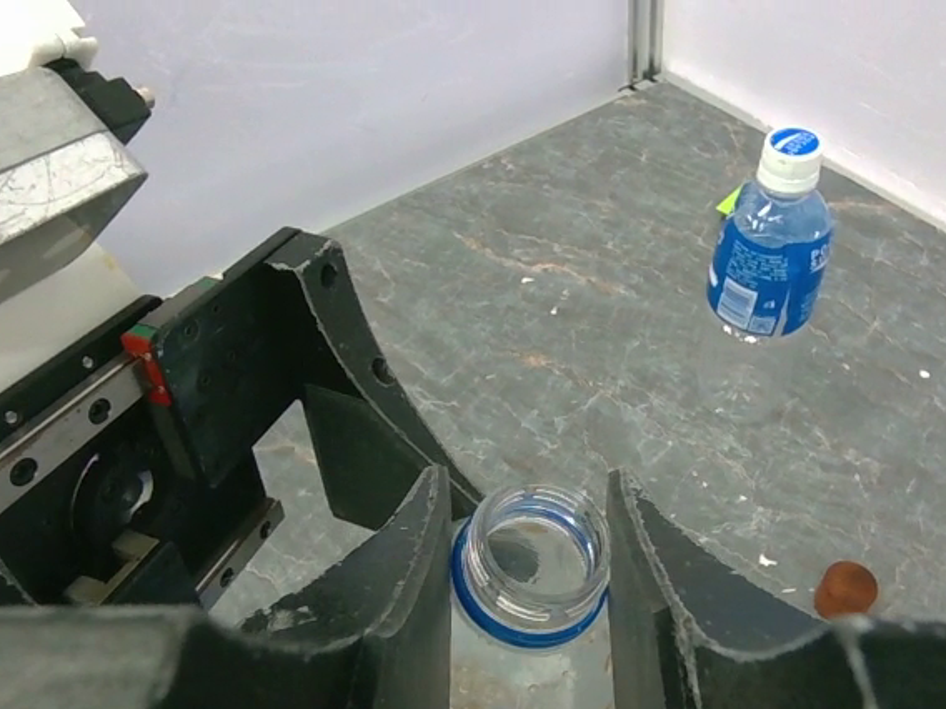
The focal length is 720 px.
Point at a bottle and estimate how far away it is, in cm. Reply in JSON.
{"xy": [775, 233], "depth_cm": 38.6}
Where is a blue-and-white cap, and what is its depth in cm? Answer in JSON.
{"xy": [790, 162], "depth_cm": 36.0}
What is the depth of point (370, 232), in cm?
68.9
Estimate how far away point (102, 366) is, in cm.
16.4
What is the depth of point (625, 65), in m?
0.875
